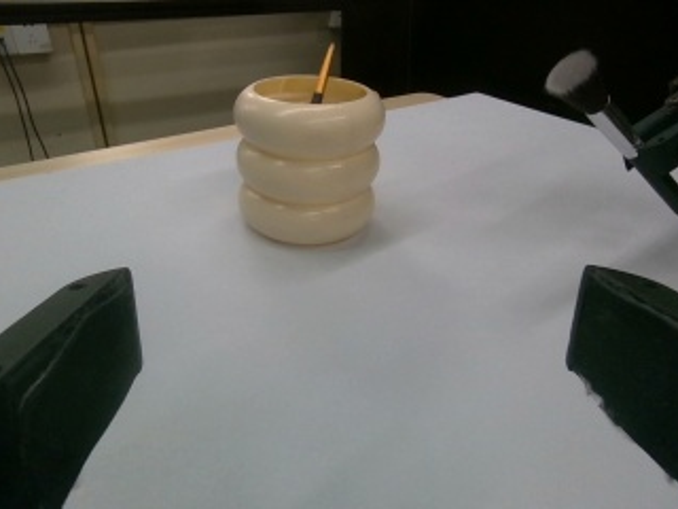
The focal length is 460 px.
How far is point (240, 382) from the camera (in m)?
0.224
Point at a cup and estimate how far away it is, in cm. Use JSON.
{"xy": [308, 153], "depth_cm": 28.6}
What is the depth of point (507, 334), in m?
0.259
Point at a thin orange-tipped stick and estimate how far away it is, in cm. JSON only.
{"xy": [327, 60], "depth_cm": 33.4}
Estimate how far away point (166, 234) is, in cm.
33.7
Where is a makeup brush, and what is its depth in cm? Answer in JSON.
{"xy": [573, 83], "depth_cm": 24.3}
